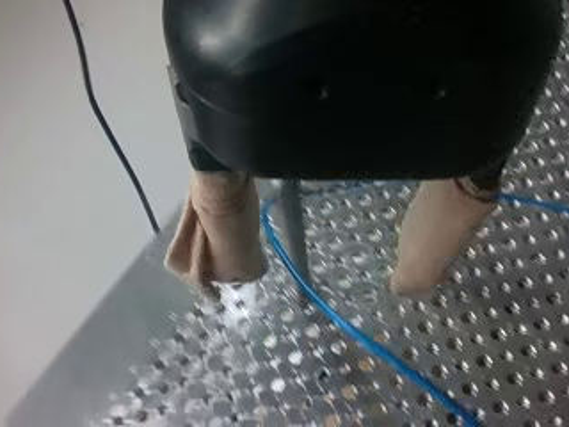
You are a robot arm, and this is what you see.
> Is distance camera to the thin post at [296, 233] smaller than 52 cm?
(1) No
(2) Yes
2
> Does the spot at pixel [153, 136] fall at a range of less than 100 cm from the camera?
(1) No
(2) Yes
2
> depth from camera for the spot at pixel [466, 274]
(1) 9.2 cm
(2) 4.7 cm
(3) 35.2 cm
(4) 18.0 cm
3
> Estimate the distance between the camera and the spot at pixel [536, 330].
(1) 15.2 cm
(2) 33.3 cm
2
